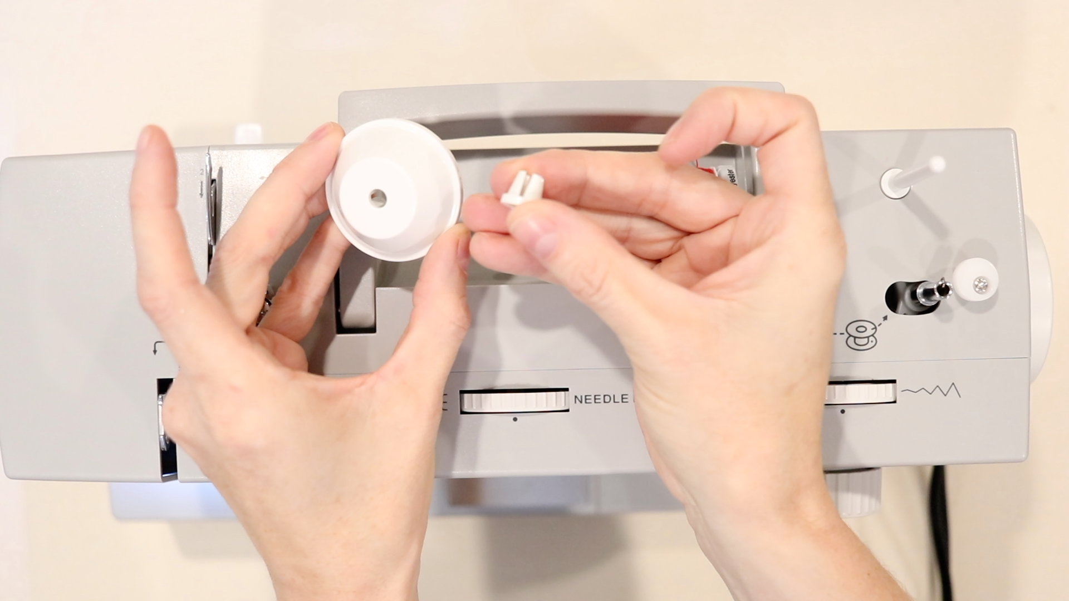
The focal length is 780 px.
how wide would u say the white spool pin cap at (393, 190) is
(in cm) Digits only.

4.0

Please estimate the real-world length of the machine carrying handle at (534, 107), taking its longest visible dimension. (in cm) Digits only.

15.1

